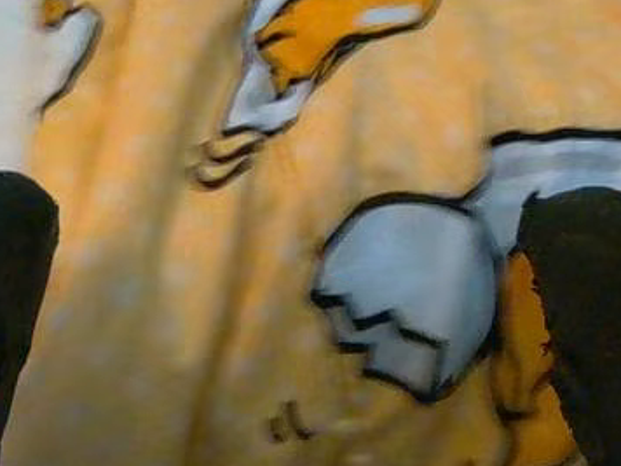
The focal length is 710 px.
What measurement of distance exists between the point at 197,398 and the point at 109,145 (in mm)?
131

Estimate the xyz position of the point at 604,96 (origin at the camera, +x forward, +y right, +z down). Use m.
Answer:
(0.351, 0.140, -0.066)

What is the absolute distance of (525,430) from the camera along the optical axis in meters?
0.381

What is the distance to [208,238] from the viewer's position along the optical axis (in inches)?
12.93

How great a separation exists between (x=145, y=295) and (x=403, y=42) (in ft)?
0.580

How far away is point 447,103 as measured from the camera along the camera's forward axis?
332mm

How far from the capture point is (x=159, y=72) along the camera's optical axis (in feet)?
1.239

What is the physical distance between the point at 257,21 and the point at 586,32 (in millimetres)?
176

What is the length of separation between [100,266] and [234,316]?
0.066m

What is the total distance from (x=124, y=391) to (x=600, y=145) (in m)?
0.250

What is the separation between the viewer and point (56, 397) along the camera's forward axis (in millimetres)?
318

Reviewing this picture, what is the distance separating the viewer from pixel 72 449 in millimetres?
329

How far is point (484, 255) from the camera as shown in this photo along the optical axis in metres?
0.340

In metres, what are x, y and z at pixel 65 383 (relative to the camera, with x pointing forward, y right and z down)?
(0.319, -0.111, 0.067)

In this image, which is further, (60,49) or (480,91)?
(60,49)

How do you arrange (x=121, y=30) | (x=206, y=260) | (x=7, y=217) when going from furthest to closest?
1. (x=121, y=30)
2. (x=206, y=260)
3. (x=7, y=217)

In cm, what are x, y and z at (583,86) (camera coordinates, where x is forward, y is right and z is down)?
(35.2, 13.1, -7.1)

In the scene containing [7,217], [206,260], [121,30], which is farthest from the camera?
[121,30]

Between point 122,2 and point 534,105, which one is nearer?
point 534,105

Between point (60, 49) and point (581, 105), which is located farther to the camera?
point (60, 49)

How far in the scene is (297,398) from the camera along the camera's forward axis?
1.131 feet

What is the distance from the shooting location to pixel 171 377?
1.091ft

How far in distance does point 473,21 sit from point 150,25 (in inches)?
7.22
